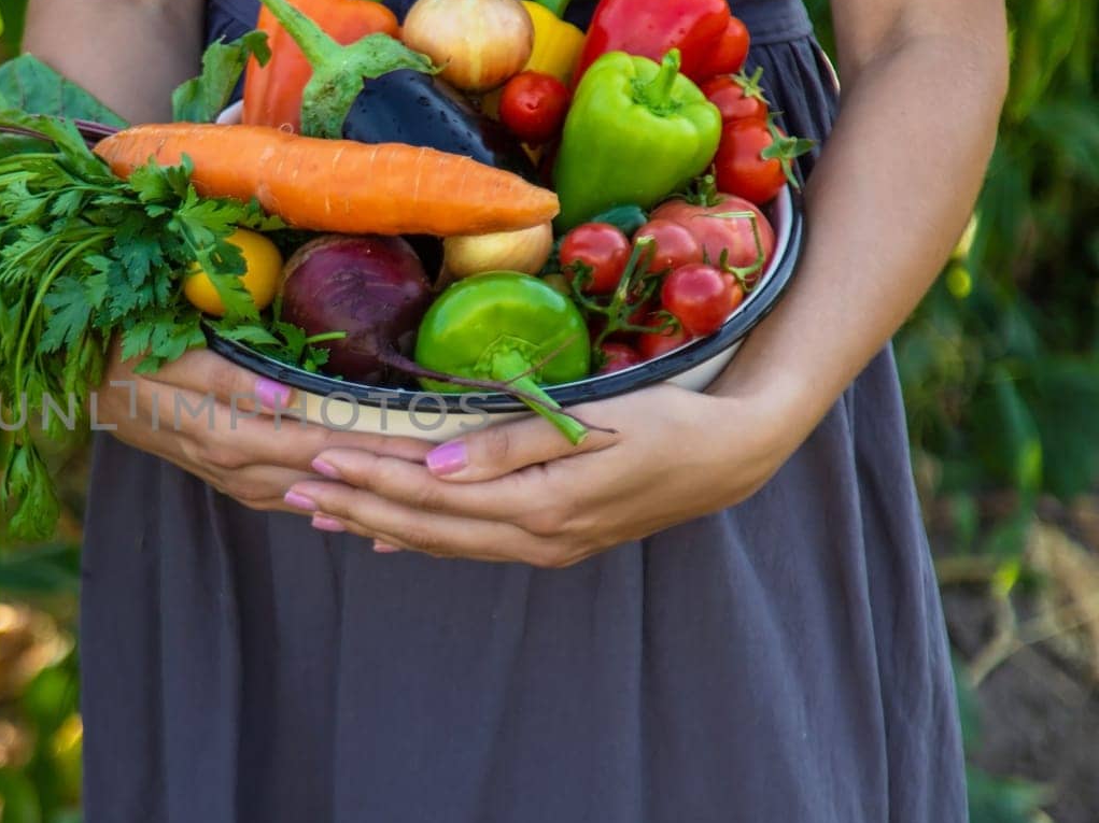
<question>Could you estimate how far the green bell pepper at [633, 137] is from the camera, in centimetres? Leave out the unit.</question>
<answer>103.0</answer>
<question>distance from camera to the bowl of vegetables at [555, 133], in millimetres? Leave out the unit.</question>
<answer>1104</answer>
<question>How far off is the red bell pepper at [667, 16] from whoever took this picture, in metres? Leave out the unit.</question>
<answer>1.065</answer>
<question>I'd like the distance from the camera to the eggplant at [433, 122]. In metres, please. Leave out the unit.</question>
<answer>1.059</answer>
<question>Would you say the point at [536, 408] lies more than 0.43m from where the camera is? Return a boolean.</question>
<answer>true</answer>
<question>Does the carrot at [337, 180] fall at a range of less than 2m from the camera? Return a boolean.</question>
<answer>true</answer>
